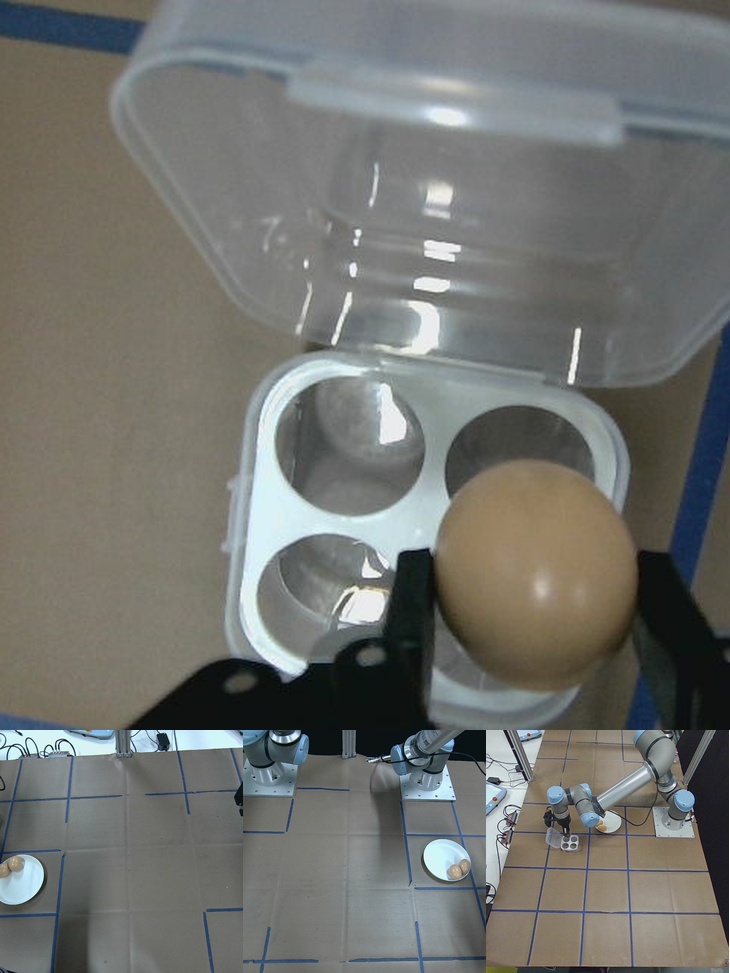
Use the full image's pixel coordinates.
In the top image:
**Question:** How wide is the brown egg at [535, 575], so I know how far to open the claw?
**Answer:** 3.9 cm

**Question:** The brown egg at [535, 575] — depth?
**Answer:** 12.7 cm

